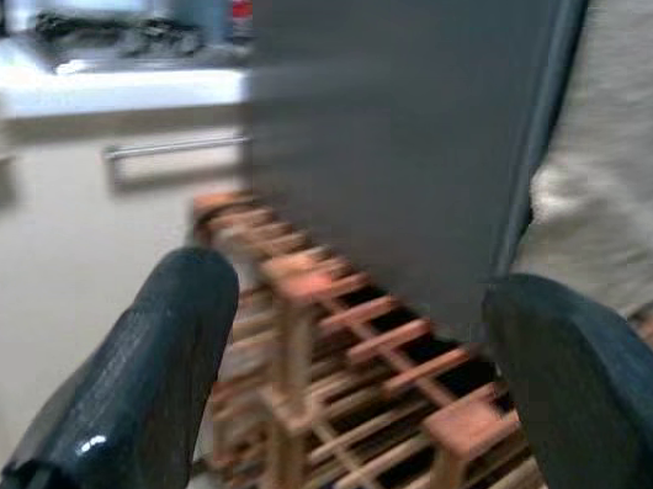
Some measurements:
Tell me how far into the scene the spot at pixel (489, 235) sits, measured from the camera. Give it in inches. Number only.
16
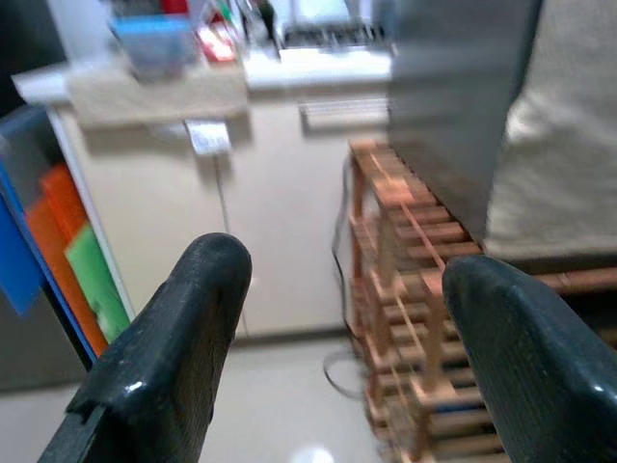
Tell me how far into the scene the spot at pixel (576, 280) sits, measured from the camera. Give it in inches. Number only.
17
